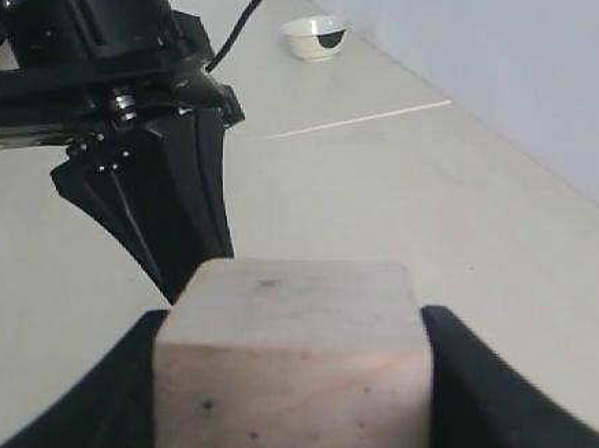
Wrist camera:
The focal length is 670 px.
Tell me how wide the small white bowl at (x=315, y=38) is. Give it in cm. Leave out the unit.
10.3

